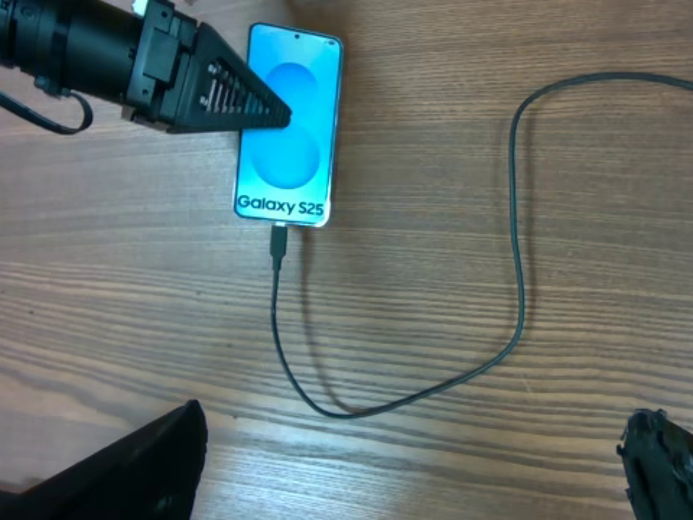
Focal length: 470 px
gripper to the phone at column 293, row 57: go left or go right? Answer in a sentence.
To reach the phone, the hand has to go left.
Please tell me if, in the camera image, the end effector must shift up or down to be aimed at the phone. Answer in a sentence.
Per the wrist feed, pointing the jaws at the phone needs a move up.
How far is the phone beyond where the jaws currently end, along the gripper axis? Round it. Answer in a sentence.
The along-axis distance from the fingertips to the phone works out to 31cm.
